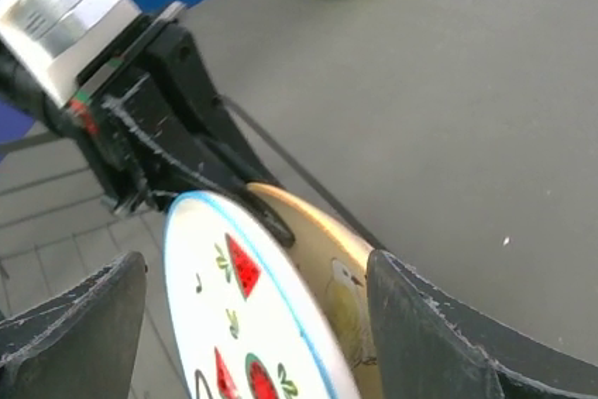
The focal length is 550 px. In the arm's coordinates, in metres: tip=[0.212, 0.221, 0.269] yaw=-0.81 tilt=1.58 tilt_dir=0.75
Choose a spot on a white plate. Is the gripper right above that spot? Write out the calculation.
White plate: at (267, 374)
Spot straight below the gripper: (313, 348)
Gap right in the image: about -0.036 m
Gap up in the image: about 0.016 m (measured in the arm's xy plane; from this camera angle, the point appears below the landing spot)
Image right, in the arm's axes = (cos(yaw), sin(yaw)) = (cos(-0.81), sin(-0.81)) = (0.689, -0.724)
Image up, in the arm's axes = (-sin(yaw), cos(yaw)) = (0.724, 0.689)
Move = gap right * image right + gap up * image up = -0.036 * (0.689, -0.724) + 0.016 * (0.724, 0.689) = (-0.013, 0.037) m
Target = tip + move = (0.212, 0.221) + (-0.013, 0.037) = (0.199, 0.258) m
Distance to move = sqrt((-0.013)^2 + 0.037^2) = 0.039 m
Lined up (within 0.02 m)? 0.039 >= 0.02, so no
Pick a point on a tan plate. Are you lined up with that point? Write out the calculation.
Tan plate: at (330, 255)
Spot straight below the gripper: (313, 348)
Gap right in the image: about 0.001 m
Gap up in the image: about 0.059 m
Image right, in the arm's axes = (cos(yaw), sin(yaw)) = (cos(-0.81), sin(-0.81)) = (0.689, -0.724)
Image up, in the arm's axes = (-sin(yaw), cos(yaw)) = (0.724, 0.689)
Move = gap right * image right + gap up * image up = 0.001 * (0.689, -0.724) + 0.059 * (0.724, 0.689) = (0.043, 0.040) m
Target = tip + move = (0.212, 0.221) + (0.043, 0.040) = (0.255, 0.261) m
Distance to move = sqrt(0.043^2 + 0.040^2) = 0.059 m
Lined up (within 0.02 m)? 0.059 >= 0.02, so no
